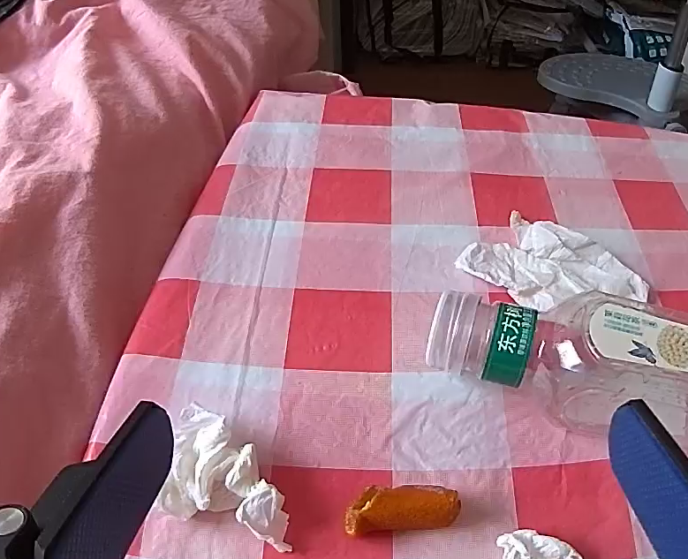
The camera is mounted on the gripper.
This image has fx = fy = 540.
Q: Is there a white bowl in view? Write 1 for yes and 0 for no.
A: 0
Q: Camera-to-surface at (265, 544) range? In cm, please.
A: 22.1
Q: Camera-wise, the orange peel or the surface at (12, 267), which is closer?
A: orange peel
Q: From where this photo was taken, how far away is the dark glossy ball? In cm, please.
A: not in the image
